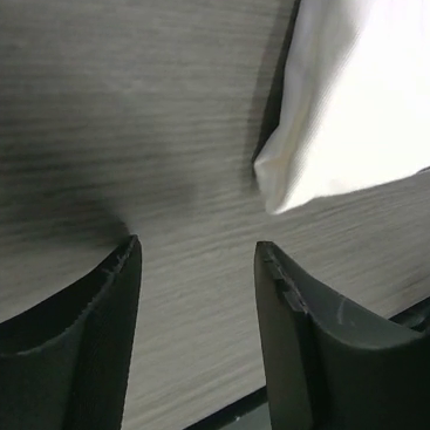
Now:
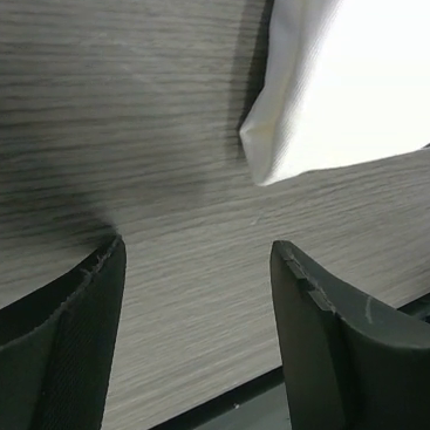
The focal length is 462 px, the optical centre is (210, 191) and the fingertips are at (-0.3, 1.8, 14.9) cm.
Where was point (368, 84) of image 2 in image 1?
[372, 122]
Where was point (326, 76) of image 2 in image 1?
[336, 117]
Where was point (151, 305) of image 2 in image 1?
[167, 325]
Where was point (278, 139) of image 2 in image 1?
[291, 172]
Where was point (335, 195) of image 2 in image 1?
[334, 217]
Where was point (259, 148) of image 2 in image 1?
[273, 180]
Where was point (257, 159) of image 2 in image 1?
[270, 190]
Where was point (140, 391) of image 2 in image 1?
[151, 407]
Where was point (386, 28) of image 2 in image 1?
[389, 74]
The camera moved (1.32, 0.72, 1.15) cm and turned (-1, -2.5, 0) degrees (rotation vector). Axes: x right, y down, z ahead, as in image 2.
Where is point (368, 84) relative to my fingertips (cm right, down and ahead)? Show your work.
Match in image 1: (372, 122)
Lens distortion: small
Corrected for the turn = (372, 122) rotated by (1, 2.5, 0) degrees = (395, 113)
Parallax in y = 113 - 84 = 29 px
Pixels from centre = 113 - 191 = -78 px
Depth = (focal length * move down - pixels from centre * move ahead) / parallax = (462 * 0.72 - (-78) * 1.15) / 29 = (332.64 - (-89.7)) / 29 = 422.34 / 29 = 14.6 cm
Right of the camera = (x - centre x) * depth / focal length = (368 - 210) * 14.6 / 462 = 5.0 cm
Down from the camera = (y - centre y) * depth / focal length = (84 - 191) * 14.6 / 462 = -3.4 cm
Offset = (right, down, depth) - fingertips = (5.0, -3.4, 14.6) - (-0.3, 1.8, 14.9) = (5.3, -5.2, -0.3) cm
Between the fingers? no
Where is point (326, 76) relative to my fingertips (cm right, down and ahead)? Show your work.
Match in image 1: (336, 117)
Lens distortion: small
Corrected for the turn = (336, 117) rotated by (1, 2.5, 0) degrees = (358, 108)
Parallax in x = 358 - 326 = 32 px
Pixels from centre = 358 - 210 = 148 px
Depth = (focal length * move right - pixels from centre * move ahead) / parallax = (462 * 1.32 - 148 * 1.15) / 32 = (609.84 - 170.2) / 32 = 439.64 / 32 = 13.7 cm
Right of the camera = (x - centre x) * depth / focal length = (326 - 210) * 13.7 / 462 = 3.4 cm
Down from the camera = (y - centre y) * depth / focal length = (76 - 191) * 13.7 / 462 = -3.4 cm
Offset = (right, down, depth) - fingertips = (3.4, -3.4, 13.7) - (-0.3, 1.8, 14.9) = (3.7, -5.2, -1.2) cm
Between the fingers? no
